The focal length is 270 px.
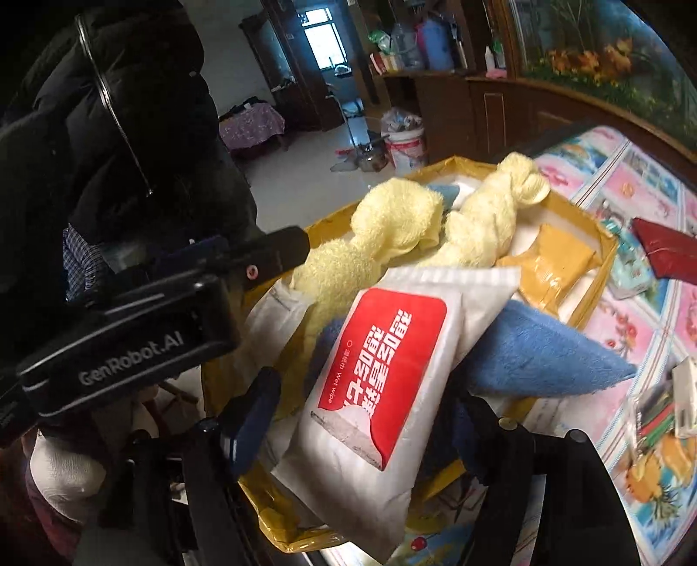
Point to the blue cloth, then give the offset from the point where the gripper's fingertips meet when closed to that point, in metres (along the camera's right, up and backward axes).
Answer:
(539, 348), offset (0.079, 0.015, 0.034)

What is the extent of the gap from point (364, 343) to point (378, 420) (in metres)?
0.03

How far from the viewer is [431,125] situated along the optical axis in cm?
137.3

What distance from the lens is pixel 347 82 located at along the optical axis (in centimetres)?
308.4

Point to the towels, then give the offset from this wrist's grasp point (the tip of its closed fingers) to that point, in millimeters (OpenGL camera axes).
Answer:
[392,227], offset (24, 86, -49)

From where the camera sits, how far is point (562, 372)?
0.284 ft

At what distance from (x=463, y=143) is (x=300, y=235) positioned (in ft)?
5.20

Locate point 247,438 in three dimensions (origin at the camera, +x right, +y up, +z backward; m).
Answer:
(-0.035, -0.045, -0.073)

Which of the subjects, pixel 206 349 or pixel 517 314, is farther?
pixel 517 314

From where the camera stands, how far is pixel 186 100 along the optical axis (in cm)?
32.3

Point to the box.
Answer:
[279,539]

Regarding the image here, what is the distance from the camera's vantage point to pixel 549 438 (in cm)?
6.2

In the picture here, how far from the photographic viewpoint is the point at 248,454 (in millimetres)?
72

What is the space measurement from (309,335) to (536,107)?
1.47 m

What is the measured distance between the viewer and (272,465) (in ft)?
0.43

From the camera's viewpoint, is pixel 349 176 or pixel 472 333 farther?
pixel 349 176

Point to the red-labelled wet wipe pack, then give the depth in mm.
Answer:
[383, 370], 90 mm

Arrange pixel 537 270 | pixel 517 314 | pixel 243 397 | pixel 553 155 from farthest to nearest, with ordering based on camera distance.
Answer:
pixel 553 155 > pixel 537 270 > pixel 517 314 > pixel 243 397

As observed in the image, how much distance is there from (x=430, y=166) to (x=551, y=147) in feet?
0.81

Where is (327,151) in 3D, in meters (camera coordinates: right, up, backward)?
(-0.291, 1.549, -2.492)

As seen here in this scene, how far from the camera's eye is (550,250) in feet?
0.50
